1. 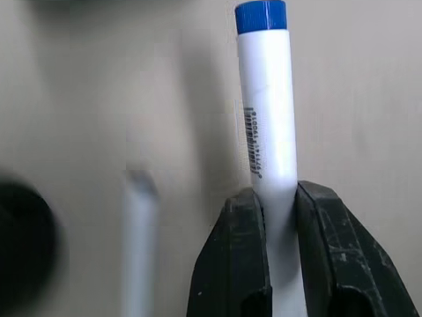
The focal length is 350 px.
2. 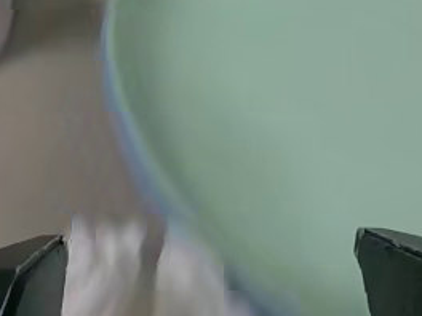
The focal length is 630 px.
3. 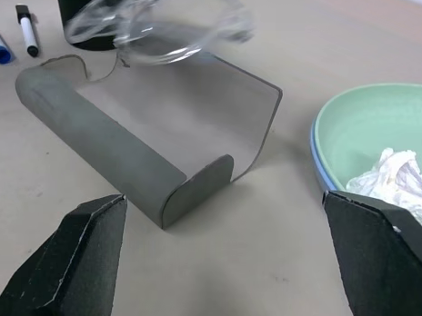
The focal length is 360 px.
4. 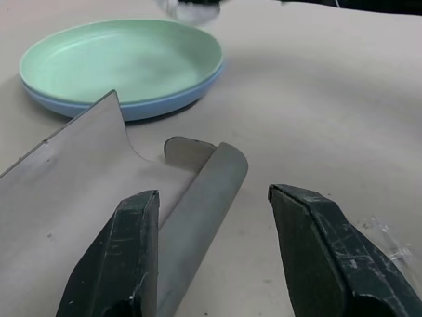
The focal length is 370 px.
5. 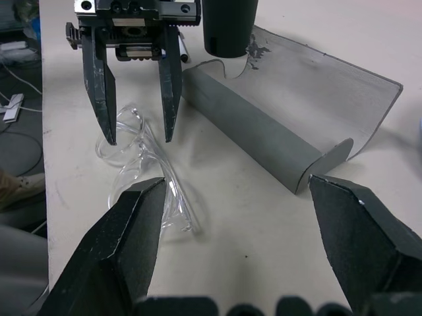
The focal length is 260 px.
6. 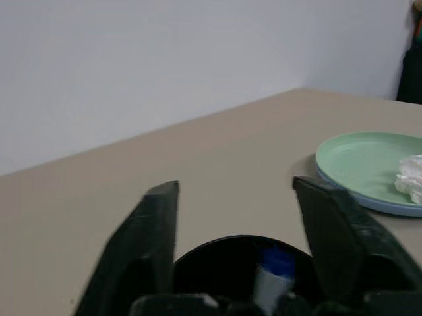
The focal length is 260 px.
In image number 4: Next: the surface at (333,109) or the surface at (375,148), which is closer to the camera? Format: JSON {"answer": "surface at (375,148)"}
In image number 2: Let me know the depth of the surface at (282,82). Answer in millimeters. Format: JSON {"answer_mm": 205}
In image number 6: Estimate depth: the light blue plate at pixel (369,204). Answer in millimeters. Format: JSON {"answer_mm": 292}
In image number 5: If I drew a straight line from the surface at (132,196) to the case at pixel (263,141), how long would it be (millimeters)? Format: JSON {"answer_mm": 111}
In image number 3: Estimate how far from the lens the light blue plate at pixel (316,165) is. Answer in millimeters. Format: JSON {"answer_mm": 202}
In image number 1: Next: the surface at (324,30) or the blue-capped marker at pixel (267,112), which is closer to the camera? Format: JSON {"answer": "blue-capped marker at pixel (267,112)"}
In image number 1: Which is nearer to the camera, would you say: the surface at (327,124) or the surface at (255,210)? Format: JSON {"answer": "surface at (255,210)"}
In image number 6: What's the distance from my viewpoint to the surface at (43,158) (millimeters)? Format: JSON {"answer_mm": 527}
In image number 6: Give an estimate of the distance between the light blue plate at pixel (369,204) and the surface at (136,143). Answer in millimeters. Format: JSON {"answer_mm": 422}
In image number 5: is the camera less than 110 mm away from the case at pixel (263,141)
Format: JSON {"answer": false}
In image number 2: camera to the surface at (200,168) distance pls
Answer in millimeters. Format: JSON {"answer_mm": 176}
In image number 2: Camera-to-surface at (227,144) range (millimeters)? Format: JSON {"answer_mm": 184}
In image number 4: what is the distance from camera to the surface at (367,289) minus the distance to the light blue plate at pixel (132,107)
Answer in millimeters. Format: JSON {"answer_mm": -207}
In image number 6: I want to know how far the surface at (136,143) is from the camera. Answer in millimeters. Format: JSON {"answer_mm": 539}
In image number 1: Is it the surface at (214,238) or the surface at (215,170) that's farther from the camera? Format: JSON {"answer": "surface at (215,170)"}
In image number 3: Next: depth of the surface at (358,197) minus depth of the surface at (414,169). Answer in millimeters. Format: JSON {"answer_mm": -91}
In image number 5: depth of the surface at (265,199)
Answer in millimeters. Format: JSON {"answer_mm": 163}
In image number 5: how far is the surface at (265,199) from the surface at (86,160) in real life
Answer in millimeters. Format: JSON {"answer_mm": 126}
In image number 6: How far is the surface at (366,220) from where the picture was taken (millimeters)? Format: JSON {"answer_mm": 67}
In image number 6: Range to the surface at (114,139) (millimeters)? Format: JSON {"answer_mm": 589}
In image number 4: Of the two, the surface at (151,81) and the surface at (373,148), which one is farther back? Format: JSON {"answer": "surface at (151,81)"}
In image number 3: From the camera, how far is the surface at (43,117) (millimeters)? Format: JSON {"answer_mm": 219}
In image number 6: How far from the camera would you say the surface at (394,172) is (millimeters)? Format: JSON {"answer_mm": 353}
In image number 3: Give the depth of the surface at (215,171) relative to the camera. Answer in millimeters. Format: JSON {"answer_mm": 186}
